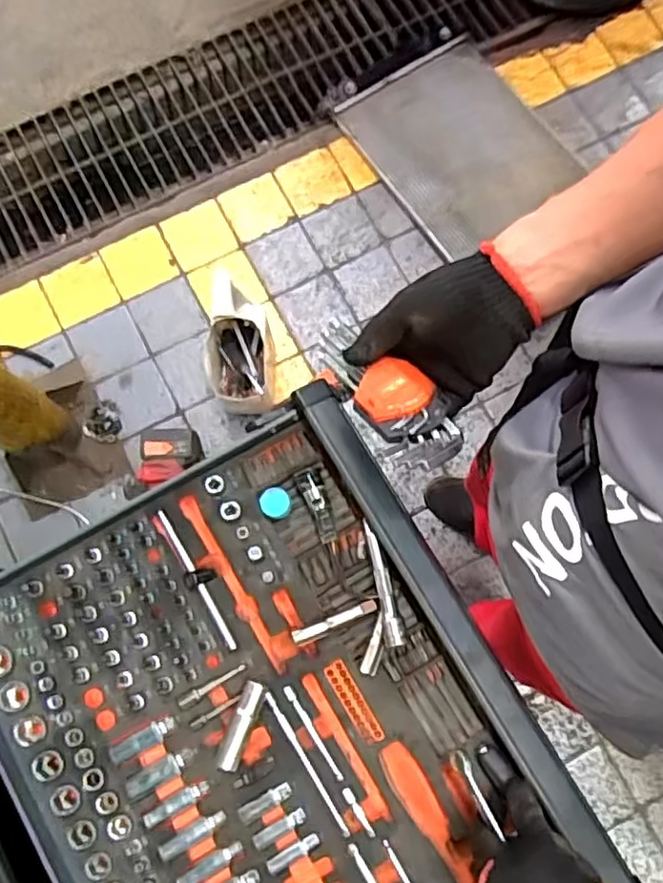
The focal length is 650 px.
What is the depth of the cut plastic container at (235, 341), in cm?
137.4
